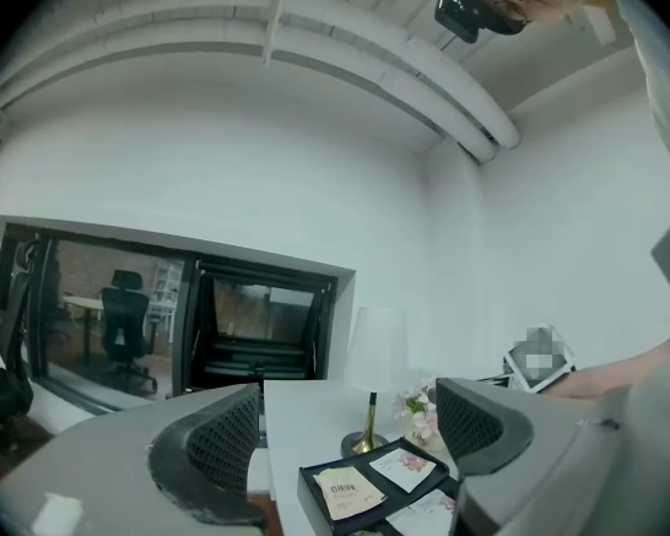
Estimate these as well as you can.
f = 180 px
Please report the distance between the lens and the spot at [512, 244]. 33.8 in
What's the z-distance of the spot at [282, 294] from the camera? 54.5 in
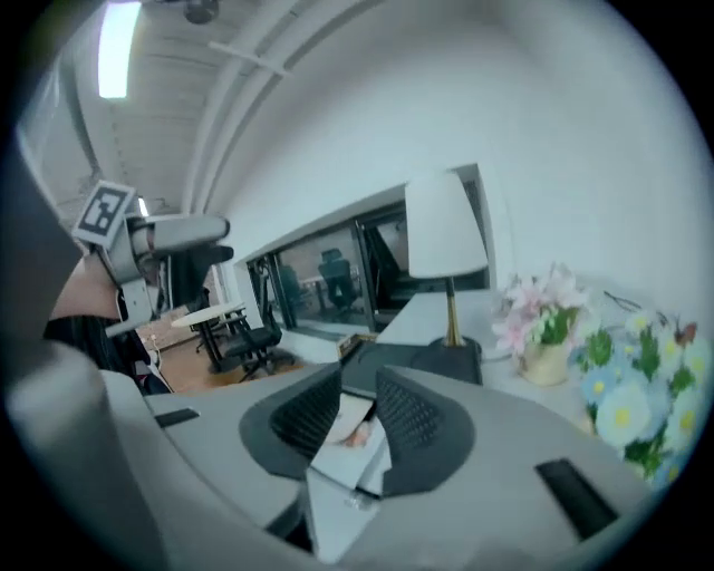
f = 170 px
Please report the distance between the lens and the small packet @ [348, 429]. 7.1 in
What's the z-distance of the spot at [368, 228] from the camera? 51.8 in
